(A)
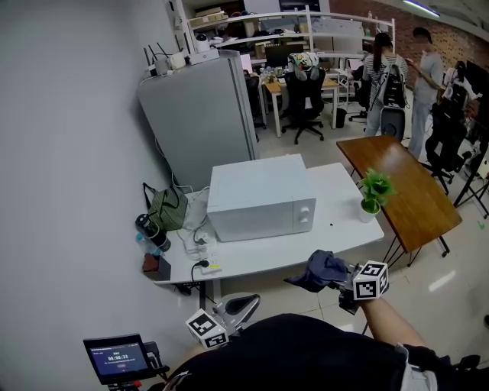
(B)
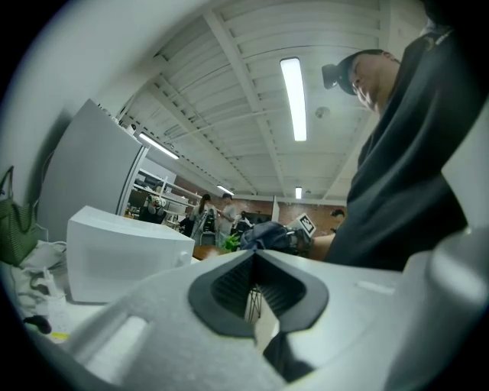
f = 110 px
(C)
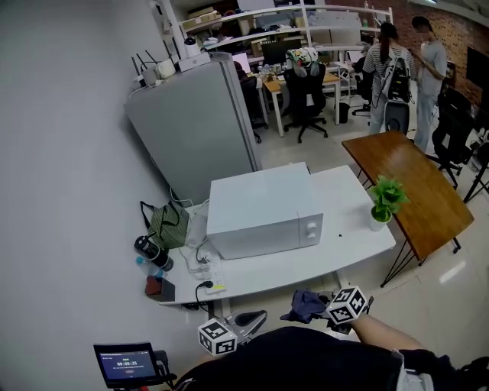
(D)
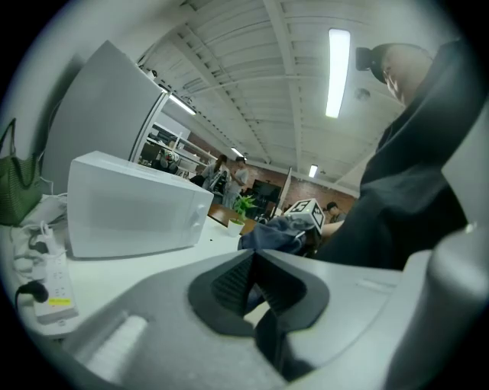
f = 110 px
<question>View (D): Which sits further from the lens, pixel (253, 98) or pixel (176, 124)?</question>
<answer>pixel (176, 124)</answer>
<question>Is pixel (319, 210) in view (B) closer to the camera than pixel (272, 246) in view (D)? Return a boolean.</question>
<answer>false</answer>
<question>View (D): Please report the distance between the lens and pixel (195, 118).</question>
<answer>10.3 feet</answer>
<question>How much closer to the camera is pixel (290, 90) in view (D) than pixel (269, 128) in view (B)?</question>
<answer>2.1 feet</answer>
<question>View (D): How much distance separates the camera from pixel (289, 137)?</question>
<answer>9.7 feet</answer>
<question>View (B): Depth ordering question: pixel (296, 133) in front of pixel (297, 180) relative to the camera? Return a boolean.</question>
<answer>true</answer>
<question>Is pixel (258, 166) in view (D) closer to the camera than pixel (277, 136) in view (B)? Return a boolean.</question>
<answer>false</answer>
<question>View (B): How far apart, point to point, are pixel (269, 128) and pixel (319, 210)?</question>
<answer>11.9 feet</answer>
